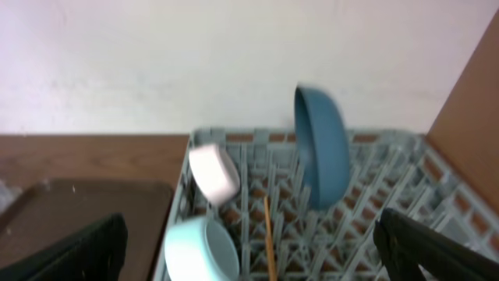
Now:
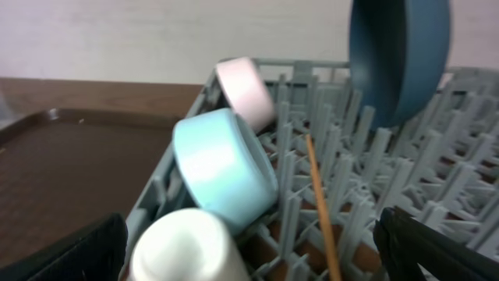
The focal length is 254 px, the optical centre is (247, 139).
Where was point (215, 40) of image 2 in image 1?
[186, 100]
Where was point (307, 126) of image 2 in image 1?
[266, 183]
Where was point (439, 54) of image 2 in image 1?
[342, 180]
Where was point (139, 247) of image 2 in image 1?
out of view
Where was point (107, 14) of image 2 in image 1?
[85, 81]
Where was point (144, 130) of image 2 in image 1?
[131, 197]
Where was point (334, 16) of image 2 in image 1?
[287, 82]
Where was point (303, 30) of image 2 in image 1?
[262, 91]
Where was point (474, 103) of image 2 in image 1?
[392, 158]
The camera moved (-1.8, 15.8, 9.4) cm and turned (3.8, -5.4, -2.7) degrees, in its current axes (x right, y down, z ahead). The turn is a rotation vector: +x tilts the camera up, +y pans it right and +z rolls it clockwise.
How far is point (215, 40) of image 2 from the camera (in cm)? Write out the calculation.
Same point in image 1: (186, 100)
Lens distortion: small
Without the rotation = (186, 100) rotated by (-3.8, 5.4, 2.7) degrees = (213, 115)
Parallax in y = 115 - 40 = 75 px
Pixels from centre = 115 - 139 = -24 px
Depth = (focal length * move down - pixels from centre * move ahead) / parallax = (254 * 15.8 - (-24) * 9.4) / 75 = (4013.2 - (-225.6)) / 75 = 4238.8 / 75 = 56.5 cm
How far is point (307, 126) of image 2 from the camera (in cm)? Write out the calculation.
Same point in image 1: (266, 183)
Lens distortion: small
Without the rotation = (266, 183) rotated by (-3.8, 5.4, 2.7) degrees = (288, 203)
Parallax in y = 203 - 126 = 77 px
Pixels from centre = 203 - 139 = 64 px
Depth = (focal length * move down - pixels from centre * move ahead) / parallax = (254 * 15.8 - 64 * 9.4) / 77 = (4013.2 - 601.6) / 77 = 3411.6 / 77 = 44.3 cm
